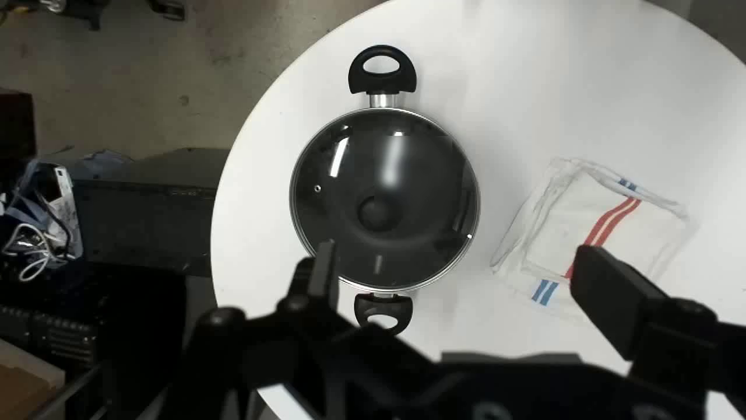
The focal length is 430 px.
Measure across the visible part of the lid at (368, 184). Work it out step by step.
Physical size ≈ 24.9 cm
Endpoints: (313, 138), (458, 259)
Size in pixels = √((458 - 313)² + (259 - 138)²) = 189 px
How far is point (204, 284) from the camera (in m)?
1.622
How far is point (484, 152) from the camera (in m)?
0.617
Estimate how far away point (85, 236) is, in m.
1.150
